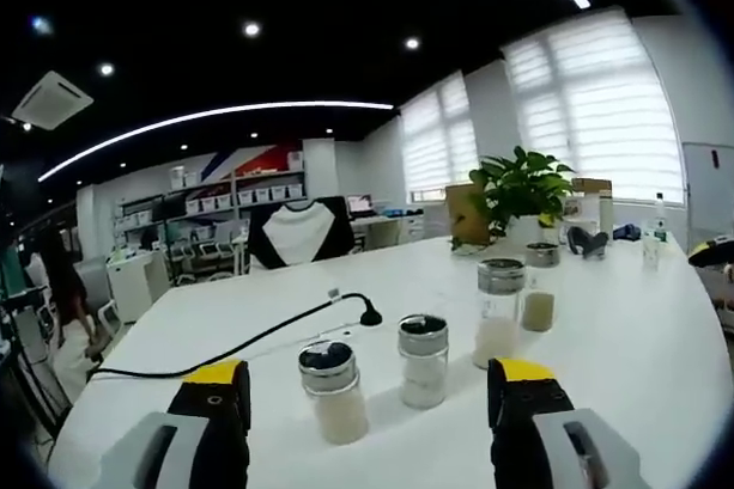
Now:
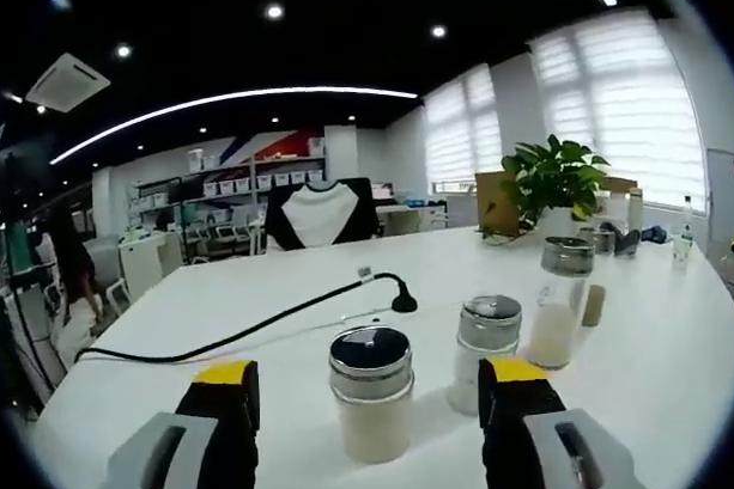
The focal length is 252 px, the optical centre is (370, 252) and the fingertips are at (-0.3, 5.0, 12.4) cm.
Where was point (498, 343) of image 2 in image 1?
[428, 351]
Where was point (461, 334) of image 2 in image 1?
[400, 345]
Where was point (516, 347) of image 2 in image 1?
[446, 353]
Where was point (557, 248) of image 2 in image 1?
[489, 272]
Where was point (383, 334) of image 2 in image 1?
[335, 347]
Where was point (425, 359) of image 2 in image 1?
[385, 364]
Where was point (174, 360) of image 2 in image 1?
[174, 375]
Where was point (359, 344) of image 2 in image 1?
[318, 354]
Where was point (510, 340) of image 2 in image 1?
[439, 348]
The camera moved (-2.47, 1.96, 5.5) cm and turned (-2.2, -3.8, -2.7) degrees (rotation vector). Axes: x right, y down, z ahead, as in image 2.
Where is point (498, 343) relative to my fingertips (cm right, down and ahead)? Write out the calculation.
Same point in image 1: (428, 351)
Lens distortion: too large to triangulate
Depth: about 13.9 cm
Right of the camera: about 8.2 cm
Down from the camera: about 5.9 cm
Offset = (right, down, depth) - fingertips = (8.2, 5.9, 13.9) - (-0.3, 5.0, 12.4) = (8.5, 0.9, 1.5) cm
Between the fingers? no
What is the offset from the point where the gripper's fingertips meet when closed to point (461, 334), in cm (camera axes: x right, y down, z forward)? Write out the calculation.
Same point in image 1: (400, 345)
Lens distortion: too large to triangulate
Depth: about 15.4 cm
Right of the camera: about 6.1 cm
Down from the camera: about 5.5 cm
Offset = (right, down, depth) - fingertips = (6.1, 5.5, 15.4) - (-0.3, 5.0, 12.4) = (6.4, 0.5, 3.0) cm
Between the fingers? no
